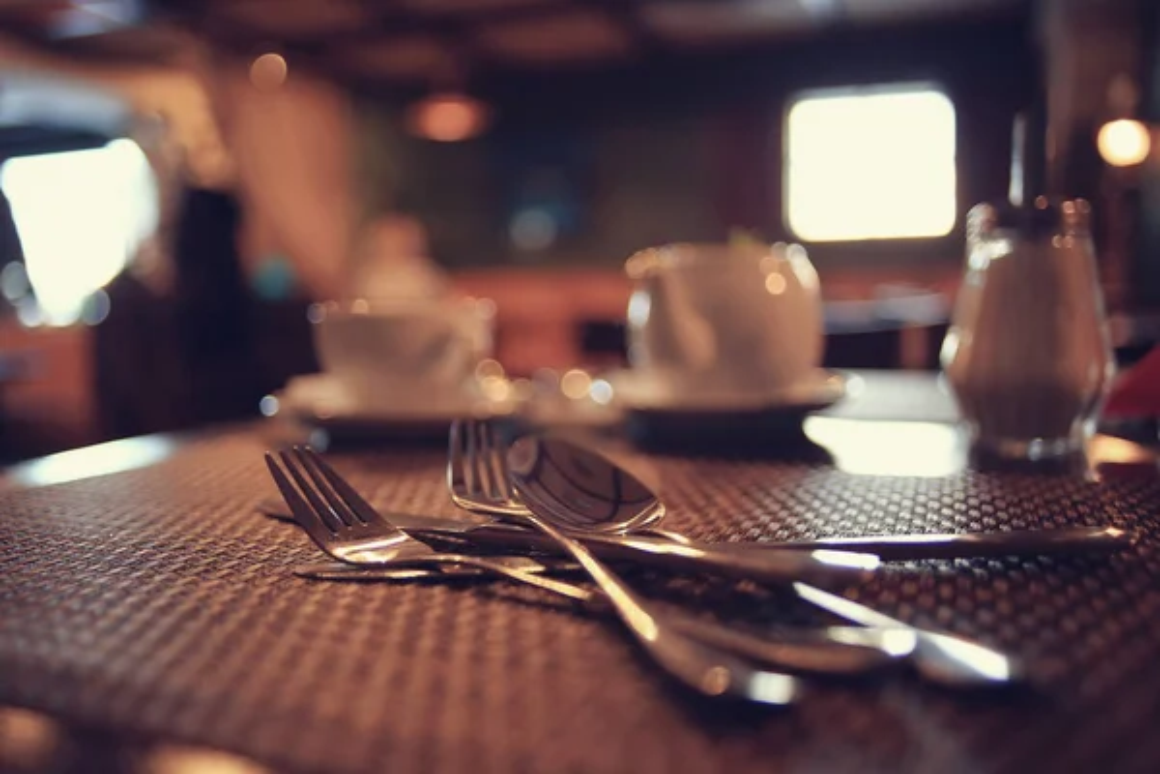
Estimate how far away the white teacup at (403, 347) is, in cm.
77.4
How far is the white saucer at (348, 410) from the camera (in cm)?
76.3
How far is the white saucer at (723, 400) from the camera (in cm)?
75.2
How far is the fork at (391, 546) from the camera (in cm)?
37.3
